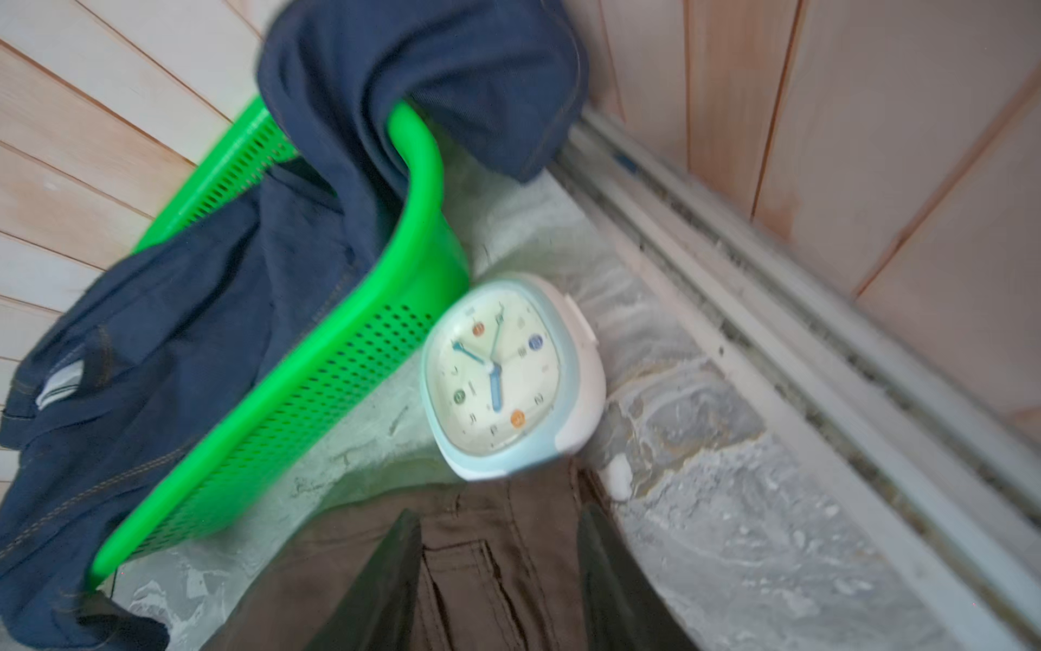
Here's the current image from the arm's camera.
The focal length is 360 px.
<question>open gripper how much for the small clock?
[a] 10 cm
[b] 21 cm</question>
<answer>a</answer>
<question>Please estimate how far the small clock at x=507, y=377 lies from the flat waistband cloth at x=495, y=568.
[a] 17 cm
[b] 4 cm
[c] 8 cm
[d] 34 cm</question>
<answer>c</answer>
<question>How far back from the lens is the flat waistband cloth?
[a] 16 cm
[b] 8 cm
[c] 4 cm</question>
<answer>a</answer>
